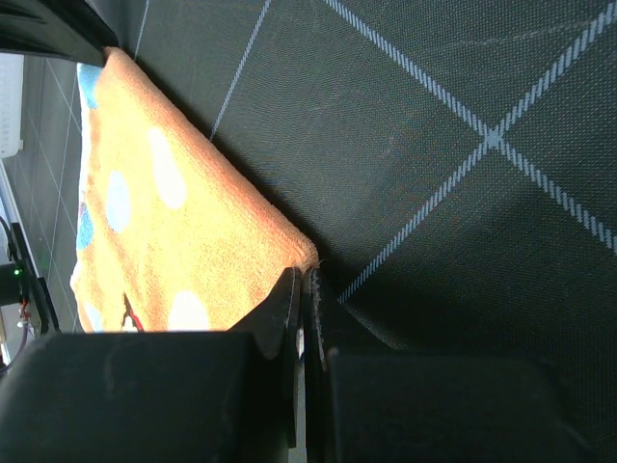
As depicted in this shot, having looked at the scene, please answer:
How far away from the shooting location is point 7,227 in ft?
2.003

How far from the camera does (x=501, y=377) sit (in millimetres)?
32

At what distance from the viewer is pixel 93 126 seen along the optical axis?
0.916 ft

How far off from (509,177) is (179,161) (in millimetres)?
155

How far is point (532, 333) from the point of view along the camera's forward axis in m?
0.099

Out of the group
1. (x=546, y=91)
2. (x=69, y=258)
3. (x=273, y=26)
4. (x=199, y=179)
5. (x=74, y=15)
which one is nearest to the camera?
(x=546, y=91)

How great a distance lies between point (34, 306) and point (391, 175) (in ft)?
1.983

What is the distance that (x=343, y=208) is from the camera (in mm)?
139

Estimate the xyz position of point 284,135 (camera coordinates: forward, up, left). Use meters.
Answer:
(0.156, 0.039, 0.010)

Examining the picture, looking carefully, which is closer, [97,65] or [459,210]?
[459,210]

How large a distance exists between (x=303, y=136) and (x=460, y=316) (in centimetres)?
8.7

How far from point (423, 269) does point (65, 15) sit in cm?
25.4

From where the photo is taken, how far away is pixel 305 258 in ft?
0.474

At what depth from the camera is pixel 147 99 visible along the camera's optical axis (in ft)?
0.700

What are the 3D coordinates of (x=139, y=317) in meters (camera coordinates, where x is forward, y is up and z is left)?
(0.264, -0.061, 0.120)

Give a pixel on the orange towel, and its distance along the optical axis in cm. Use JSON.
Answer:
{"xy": [165, 222], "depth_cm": 21.9}

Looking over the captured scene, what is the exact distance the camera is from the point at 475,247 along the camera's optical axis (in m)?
0.107

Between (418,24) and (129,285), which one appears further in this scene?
(129,285)
